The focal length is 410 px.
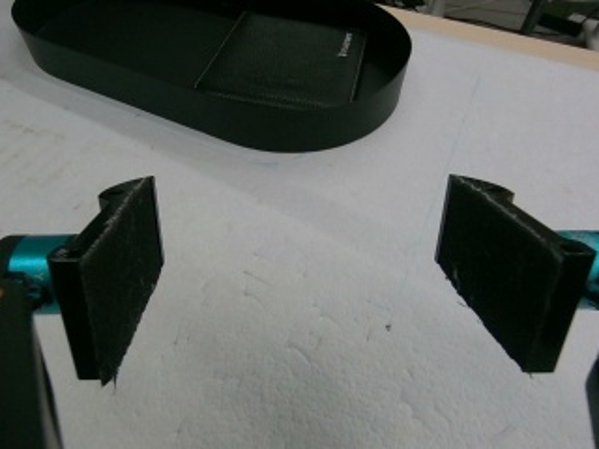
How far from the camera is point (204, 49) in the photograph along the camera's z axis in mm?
300

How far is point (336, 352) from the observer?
0.528 ft

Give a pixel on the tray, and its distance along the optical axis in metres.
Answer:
[311, 131], 0.223 metres

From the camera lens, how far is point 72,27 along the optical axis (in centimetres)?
31.6

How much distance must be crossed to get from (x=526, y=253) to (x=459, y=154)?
170mm

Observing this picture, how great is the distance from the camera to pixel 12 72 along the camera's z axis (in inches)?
10.86

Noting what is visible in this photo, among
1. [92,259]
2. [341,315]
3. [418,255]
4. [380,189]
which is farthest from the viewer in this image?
[380,189]

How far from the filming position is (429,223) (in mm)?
206

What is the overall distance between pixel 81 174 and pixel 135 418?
0.136 m

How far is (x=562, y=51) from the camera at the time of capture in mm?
338

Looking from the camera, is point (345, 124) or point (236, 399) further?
point (345, 124)

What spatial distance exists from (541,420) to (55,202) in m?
0.232

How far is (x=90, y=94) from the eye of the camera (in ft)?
0.857

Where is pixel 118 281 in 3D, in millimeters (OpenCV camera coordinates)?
(-38, 12, 84)

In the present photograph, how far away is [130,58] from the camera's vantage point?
0.289 m

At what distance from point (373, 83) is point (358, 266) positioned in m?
0.145

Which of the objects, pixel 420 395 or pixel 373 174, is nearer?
pixel 420 395

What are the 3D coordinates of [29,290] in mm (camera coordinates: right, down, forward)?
(-52, 13, 73)
